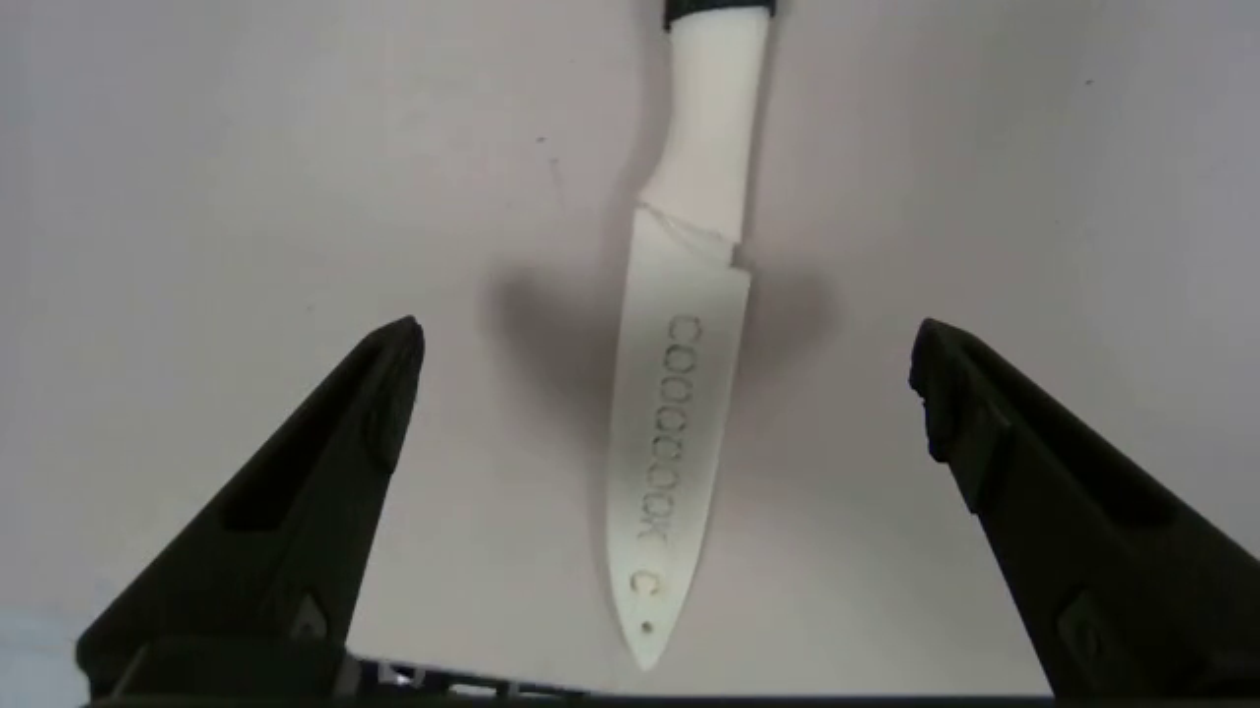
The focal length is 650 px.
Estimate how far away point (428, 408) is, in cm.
16.7
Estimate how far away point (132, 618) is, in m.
0.064
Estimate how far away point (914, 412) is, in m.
0.160
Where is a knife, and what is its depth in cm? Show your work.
Location: (684, 303)
Edges: (620, 324), (739, 339)
Apparent span = √((739 - 620)² + (339 - 324)²) = 120 px
Physical span ≈ 2.8 cm
Depth = focal length · physical span / apparent span = 650 · 2.8 / 120 = 15.2 cm
